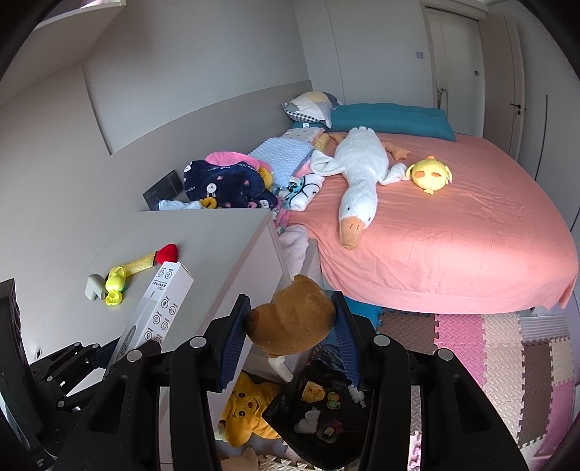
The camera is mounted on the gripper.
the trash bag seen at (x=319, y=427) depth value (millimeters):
620
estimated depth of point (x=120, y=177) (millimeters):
521
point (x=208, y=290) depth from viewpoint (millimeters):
310
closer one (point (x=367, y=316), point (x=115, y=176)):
point (x=115, y=176)
